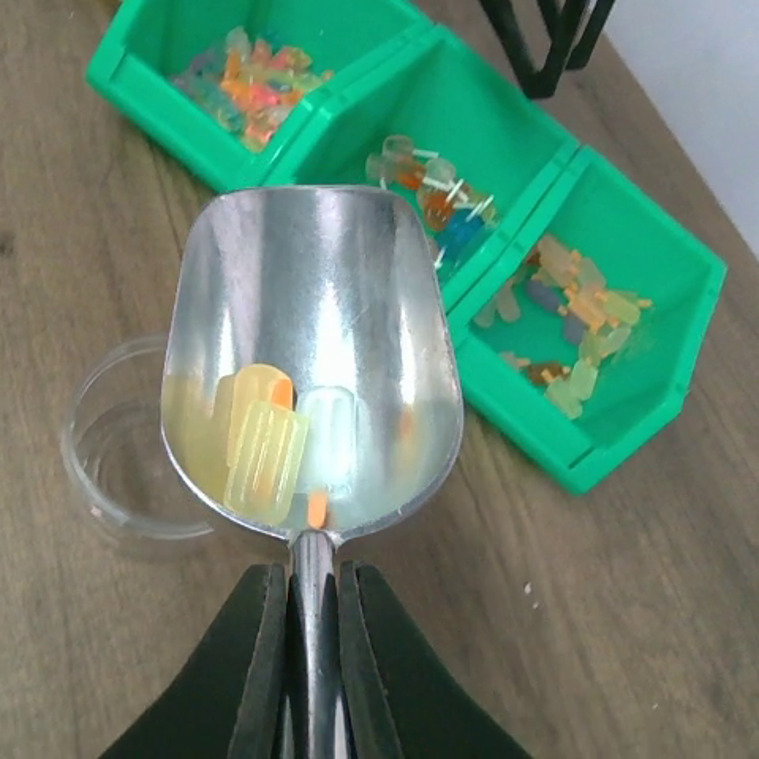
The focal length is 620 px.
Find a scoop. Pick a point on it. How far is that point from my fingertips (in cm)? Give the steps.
Where the fingertips would meet: pixel (310, 602), depth ≈ 9.5 cm
Scoop: pixel (309, 283), depth ≈ 12.9 cm
Forward = object depth − fingertip depth = 12.9 − 9.5 = 3.4 cm
Right of the fingertips ≈ 0.0 cm
Down from the fingertips ≈ -5.4 cm
Distance = √(forward² + right² + down²) = √(3.4² + 0.0² + (-5.4)²) = 6.4 cm
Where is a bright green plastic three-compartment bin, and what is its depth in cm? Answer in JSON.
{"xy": [407, 78], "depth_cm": 38.9}
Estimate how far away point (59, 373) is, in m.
0.297
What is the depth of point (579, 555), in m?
0.350
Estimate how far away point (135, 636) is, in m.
0.259
